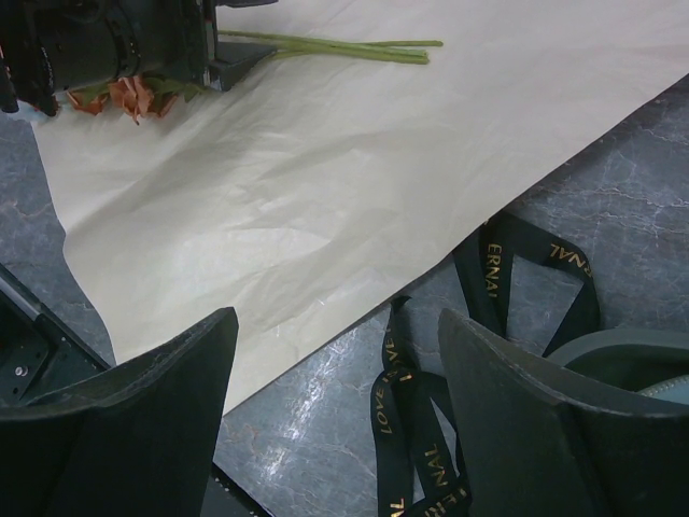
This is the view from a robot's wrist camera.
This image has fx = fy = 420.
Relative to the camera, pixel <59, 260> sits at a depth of 452 mm.
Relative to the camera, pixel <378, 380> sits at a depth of 296 mm.
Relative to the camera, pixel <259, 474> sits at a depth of 327 mm.
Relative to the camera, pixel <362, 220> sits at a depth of 349 mm.
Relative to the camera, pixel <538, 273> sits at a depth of 301 mm.
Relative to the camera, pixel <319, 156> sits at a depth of 380 mm.
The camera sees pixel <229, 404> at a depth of 348 mm.
